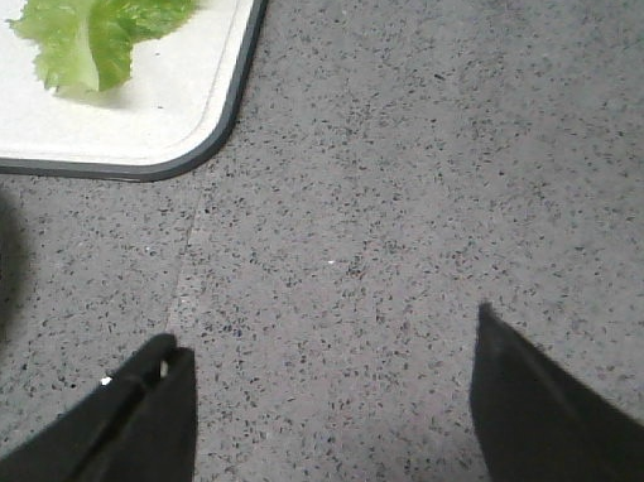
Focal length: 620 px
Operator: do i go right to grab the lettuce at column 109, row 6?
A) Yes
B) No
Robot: B
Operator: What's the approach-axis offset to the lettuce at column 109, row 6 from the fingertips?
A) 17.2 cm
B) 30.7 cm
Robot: B
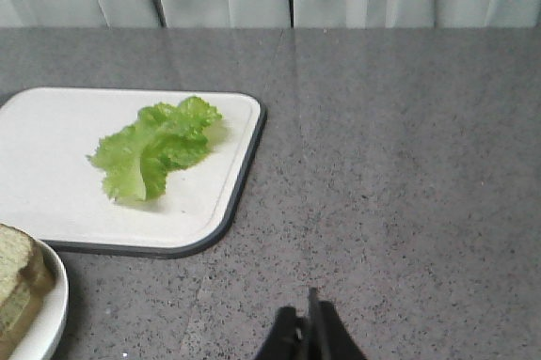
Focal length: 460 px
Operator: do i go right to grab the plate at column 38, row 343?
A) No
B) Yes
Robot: A
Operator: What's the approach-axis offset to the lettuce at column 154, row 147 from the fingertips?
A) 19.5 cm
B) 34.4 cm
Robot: B
